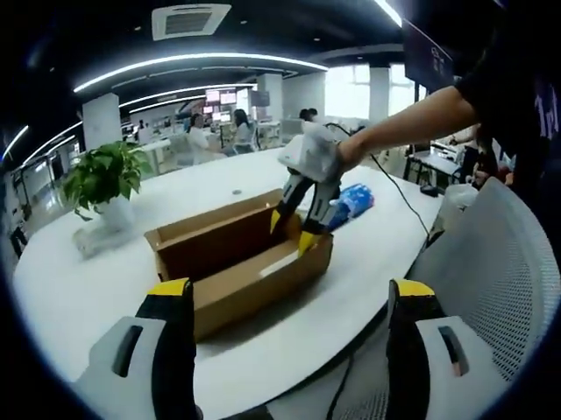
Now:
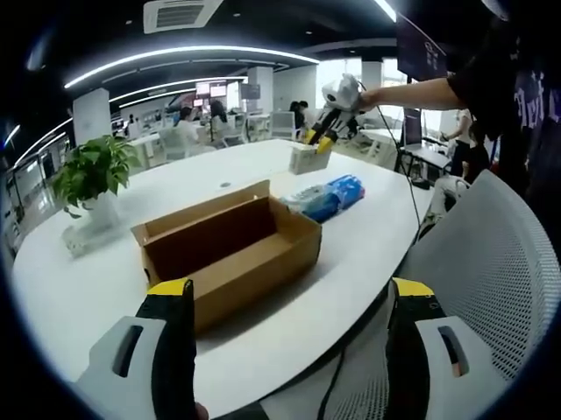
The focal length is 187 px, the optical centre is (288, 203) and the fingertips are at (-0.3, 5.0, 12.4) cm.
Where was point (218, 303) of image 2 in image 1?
[228, 308]
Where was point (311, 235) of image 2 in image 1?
[322, 244]
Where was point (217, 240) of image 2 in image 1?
[230, 246]
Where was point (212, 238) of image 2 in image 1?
[225, 244]
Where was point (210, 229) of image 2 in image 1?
[223, 236]
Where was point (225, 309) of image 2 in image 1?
[236, 314]
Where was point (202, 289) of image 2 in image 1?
[214, 294]
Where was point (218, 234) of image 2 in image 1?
[231, 240]
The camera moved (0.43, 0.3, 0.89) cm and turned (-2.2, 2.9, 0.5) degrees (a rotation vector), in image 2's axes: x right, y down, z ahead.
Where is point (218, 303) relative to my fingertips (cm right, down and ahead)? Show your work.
In image 1: (228, 308)
Lens distortion: too large to triangulate
Depth by eye ~ 21.3 cm
Right of the camera ~ -9.5 cm
Down from the camera ~ 13.5 cm
From the fingertips = (right, down, depth) - fingertips = (-9.5, 13.5, 21.3) - (-0.3, 5.0, 12.4) = (-9.2, 8.5, 8.9) cm
Is that point where the fingertips would close? no
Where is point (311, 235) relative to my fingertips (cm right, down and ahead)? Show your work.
In image 1: (322, 244)
Lens distortion: small
Without the rotation = (322, 244) rotated by (2.2, -2.9, -0.5) degrees = (312, 236)
Parallax in x = 312 - 311 = 1 px, too small to triangulate
Depth by eye ~ 29.7 cm
Right of the camera = (x - centre x) * depth / focal length = (311 - 288) * 29.7 / 187 = 3.7 cm
Down from the camera = (y - centre y) * depth / focal length = (235 - 203) * 29.7 / 187 = 5.1 cm
From the fingertips = (right, down, depth) - fingertips = (3.7, 5.1, 29.7) - (-0.3, 5.0, 12.4) = (4.0, 0.1, 17.3) cm
Is that point where the fingertips would close? no
